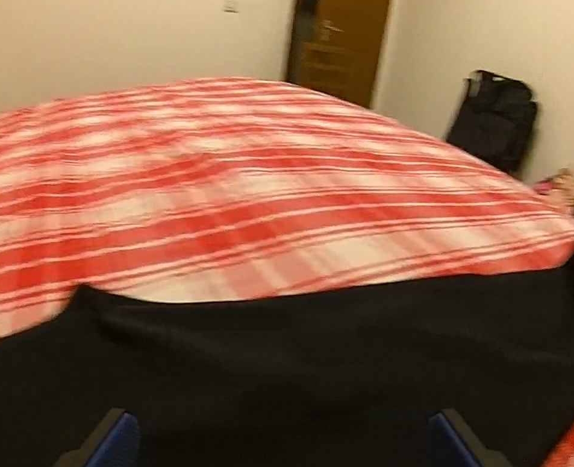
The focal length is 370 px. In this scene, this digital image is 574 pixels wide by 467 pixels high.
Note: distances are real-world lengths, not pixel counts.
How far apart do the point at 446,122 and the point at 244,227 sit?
2551 millimetres

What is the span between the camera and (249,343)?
201 mm

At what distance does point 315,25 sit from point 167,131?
2.04 metres

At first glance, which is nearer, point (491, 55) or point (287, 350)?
point (287, 350)

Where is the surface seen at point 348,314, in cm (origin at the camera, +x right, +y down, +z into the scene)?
(4.1, 5.2, 23.6)

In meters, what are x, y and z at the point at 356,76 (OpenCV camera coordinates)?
(0.514, -1.199, 2.570)

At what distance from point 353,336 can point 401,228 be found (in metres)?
0.20

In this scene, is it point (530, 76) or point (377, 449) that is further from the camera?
point (530, 76)

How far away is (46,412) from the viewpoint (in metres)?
0.14

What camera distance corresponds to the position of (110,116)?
76.7 centimetres

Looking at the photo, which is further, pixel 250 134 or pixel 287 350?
pixel 250 134

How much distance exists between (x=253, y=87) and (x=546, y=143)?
1731mm

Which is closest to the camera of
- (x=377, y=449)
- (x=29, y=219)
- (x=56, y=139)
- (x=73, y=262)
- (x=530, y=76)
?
(x=377, y=449)

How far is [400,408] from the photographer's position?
18.1cm

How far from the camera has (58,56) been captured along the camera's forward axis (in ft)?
5.23

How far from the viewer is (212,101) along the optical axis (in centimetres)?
96.8

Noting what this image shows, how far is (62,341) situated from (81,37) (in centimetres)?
213.2

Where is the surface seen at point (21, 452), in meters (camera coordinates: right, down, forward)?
(-0.126, 0.094, 0.116)

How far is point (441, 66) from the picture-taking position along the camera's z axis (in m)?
2.37

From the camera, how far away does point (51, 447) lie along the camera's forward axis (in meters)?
0.12

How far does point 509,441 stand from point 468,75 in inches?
103.55

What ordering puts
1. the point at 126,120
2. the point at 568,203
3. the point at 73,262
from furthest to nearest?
the point at 568,203 > the point at 126,120 > the point at 73,262

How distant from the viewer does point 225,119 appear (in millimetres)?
745
